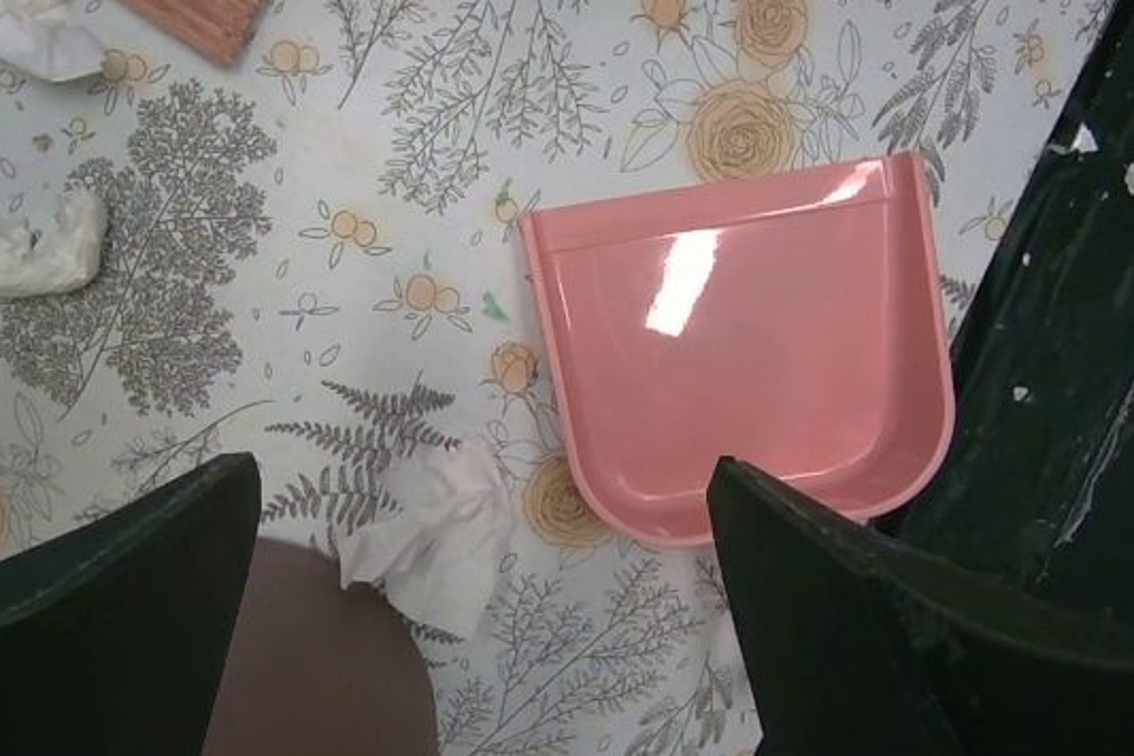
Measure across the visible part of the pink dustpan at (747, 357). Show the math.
Real size ≈ 13.8 cm
Endpoints: (559, 388), (943, 326)
Size in the image = √((943 − 559)² + (388 − 326)²) = 389 px
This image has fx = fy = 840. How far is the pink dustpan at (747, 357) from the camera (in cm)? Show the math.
Depth = focal length × real size ÷ size in the image = 840 × 13.8 ÷ 389 = 29.8 cm
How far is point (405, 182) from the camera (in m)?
0.30
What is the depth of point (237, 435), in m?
0.31
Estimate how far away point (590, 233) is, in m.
0.30
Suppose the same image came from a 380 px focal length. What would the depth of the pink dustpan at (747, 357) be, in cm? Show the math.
Depth = focal length × real size ÷ size in the image = 380 × 13.8 ÷ 389 = 13.5 cm
